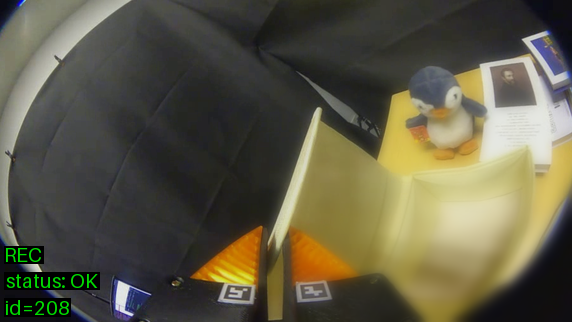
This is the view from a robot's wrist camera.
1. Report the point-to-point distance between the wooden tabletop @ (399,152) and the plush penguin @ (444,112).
0.292m.
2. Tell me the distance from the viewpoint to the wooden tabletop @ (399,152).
0.551m.
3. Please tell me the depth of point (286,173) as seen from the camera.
0.823m.
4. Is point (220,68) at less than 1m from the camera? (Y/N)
Y.
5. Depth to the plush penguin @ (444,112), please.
0.273m.
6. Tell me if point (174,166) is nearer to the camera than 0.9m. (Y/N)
Y.
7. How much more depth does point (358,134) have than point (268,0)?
0.469m.
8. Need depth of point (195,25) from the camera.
0.628m.
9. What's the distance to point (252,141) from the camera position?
0.758m.
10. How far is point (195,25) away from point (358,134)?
0.950m.
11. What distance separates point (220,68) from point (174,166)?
0.450m.
